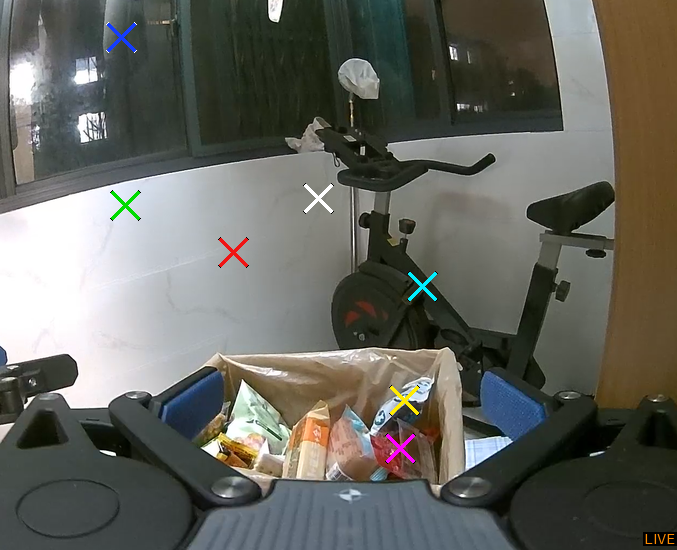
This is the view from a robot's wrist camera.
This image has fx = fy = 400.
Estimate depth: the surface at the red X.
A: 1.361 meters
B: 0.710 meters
A
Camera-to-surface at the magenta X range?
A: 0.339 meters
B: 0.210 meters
A
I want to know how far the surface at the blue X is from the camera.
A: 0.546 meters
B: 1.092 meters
B
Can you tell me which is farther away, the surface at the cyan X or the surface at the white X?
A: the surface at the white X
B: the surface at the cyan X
A
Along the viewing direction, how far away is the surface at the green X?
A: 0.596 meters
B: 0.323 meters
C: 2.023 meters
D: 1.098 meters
D
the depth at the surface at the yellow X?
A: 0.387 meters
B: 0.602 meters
A
